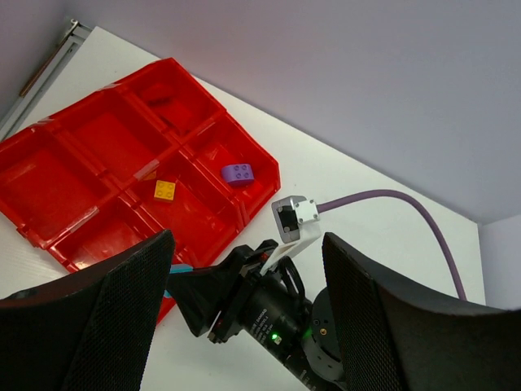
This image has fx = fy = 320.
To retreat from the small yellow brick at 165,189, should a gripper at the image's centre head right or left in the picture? right
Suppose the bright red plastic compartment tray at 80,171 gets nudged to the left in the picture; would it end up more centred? no
